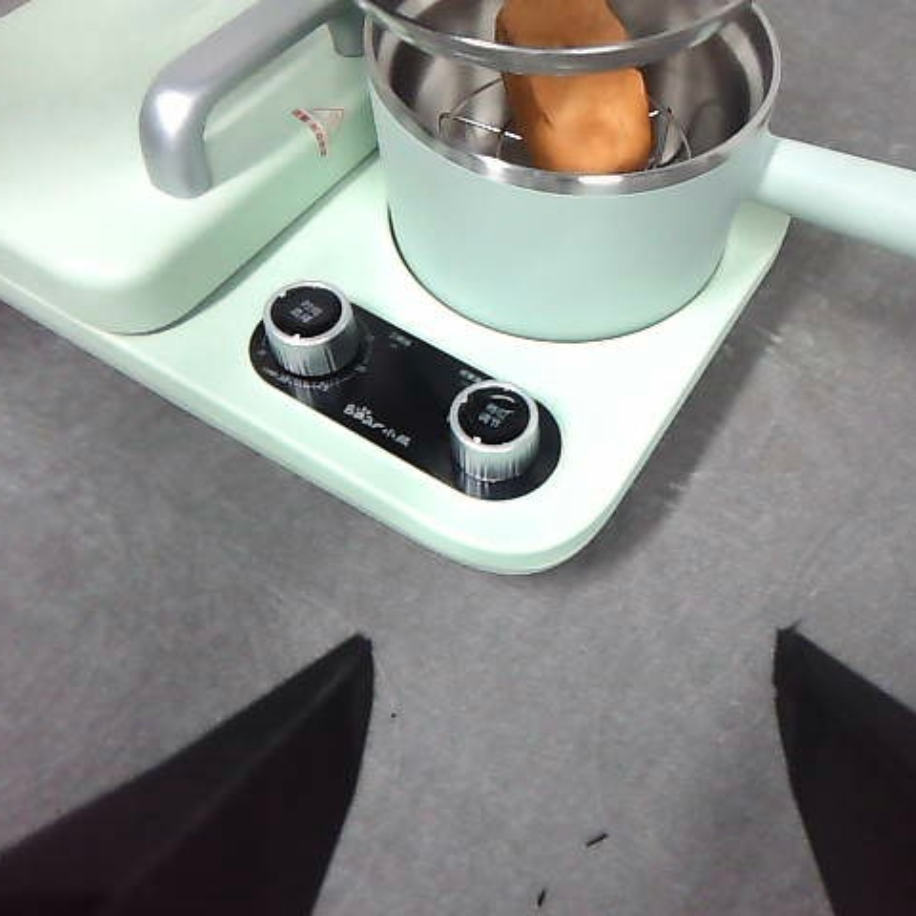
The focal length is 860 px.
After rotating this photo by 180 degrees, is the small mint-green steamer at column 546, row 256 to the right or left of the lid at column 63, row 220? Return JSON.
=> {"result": "left"}
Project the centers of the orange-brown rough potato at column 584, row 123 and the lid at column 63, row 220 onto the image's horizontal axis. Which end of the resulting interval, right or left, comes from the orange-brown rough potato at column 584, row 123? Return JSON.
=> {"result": "right"}
